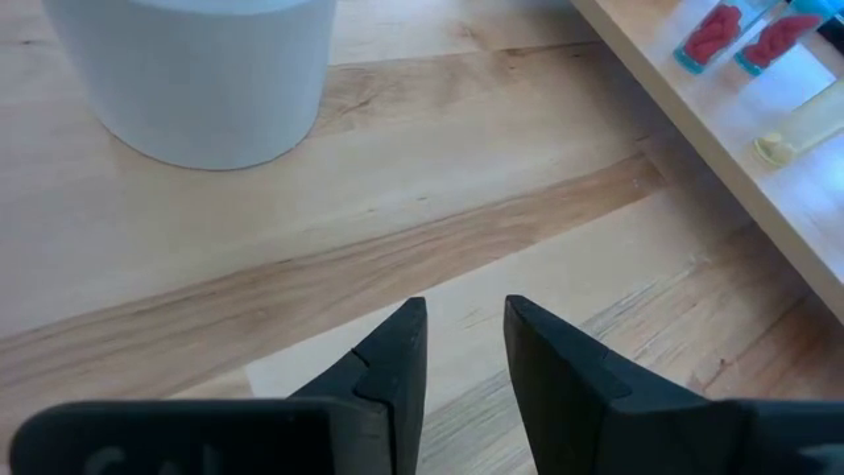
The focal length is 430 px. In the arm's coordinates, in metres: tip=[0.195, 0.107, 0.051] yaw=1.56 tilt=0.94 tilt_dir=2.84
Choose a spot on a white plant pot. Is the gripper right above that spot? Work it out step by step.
White plant pot: pixel (198, 79)
Where the gripper would land: (395, 371)
Error right in the picture ~ -0.081 m
Error up in the picture ~ 0.071 m
Picture right, in the arm's axes = (cos(yaw), sin(yaw)) = (cos(1.56), sin(1.56)) = (0.011, 1.000)
Picture up, in the arm's axes = (-sin(yaw), cos(yaw)) = (-1.000, 0.011)
Move = error right * picture right + error up * picture up = -0.081 * (0.011, 1.000) + 0.071 * (-1.000, 0.011) = (-0.072, -0.080) m
New position = tip + move = (0.195, 0.107) + (-0.072, -0.080) = (0.123, 0.027) m
Length of the move = sqrt((-0.072)**2 + (-0.080)**2) = 0.108 m
Lined up (within 0.02 m)? 0.108 >= 0.02, so no
